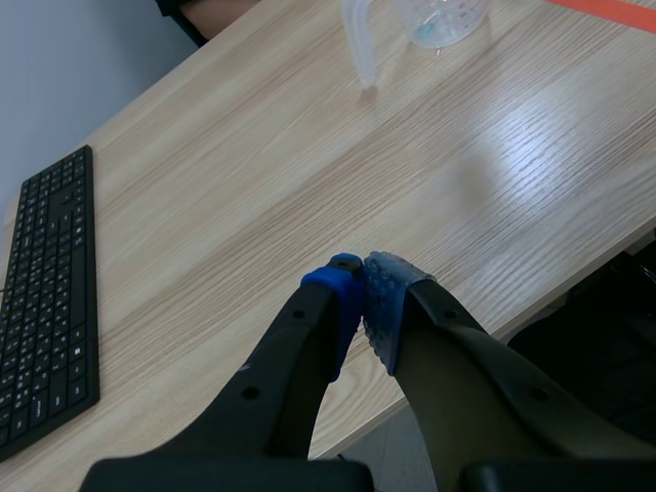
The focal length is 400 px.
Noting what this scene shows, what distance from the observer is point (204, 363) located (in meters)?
0.304

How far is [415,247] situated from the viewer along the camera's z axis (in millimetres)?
277

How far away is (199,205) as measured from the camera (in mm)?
407

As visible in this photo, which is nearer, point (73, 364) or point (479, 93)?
point (479, 93)

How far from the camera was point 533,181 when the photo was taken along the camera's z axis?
26.4cm

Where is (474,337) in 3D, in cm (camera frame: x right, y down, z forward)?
(2.8, 1.6, 7.9)

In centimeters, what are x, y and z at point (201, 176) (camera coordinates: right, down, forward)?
(-14.0, -8.4, 43.2)

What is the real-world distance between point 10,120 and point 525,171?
0.743 metres

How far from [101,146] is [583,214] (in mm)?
607

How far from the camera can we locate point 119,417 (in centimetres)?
31.1

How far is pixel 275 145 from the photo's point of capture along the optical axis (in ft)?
1.322

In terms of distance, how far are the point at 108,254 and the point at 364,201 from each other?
0.293 m

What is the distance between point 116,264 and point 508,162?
381 millimetres

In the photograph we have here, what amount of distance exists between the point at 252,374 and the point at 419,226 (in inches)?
9.05

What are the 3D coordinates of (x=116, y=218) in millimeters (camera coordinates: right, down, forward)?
(-249, -41, 463)

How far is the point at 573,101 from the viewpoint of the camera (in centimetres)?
28.1

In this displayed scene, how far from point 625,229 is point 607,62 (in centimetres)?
14.1

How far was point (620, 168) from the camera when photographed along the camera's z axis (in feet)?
0.799

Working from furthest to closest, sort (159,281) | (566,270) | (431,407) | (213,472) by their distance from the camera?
(159,281) > (566,270) > (431,407) > (213,472)

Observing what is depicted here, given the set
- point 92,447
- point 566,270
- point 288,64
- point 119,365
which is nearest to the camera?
point 566,270

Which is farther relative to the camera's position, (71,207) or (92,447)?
(71,207)

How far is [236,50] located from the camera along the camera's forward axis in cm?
55.2

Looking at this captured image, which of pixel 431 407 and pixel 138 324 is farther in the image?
pixel 138 324
